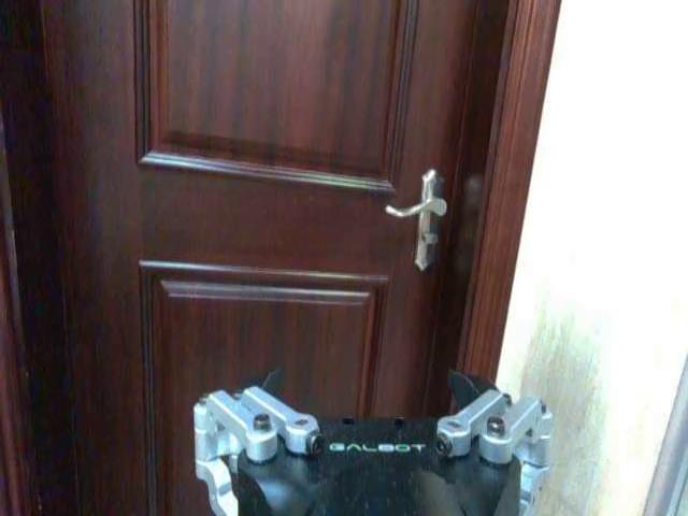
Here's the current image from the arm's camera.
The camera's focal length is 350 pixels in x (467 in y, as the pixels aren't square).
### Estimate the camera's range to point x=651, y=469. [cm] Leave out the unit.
83.5

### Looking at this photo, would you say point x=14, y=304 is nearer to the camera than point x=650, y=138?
Yes

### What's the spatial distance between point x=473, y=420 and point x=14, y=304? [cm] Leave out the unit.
63.1

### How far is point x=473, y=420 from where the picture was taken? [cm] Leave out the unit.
13.7

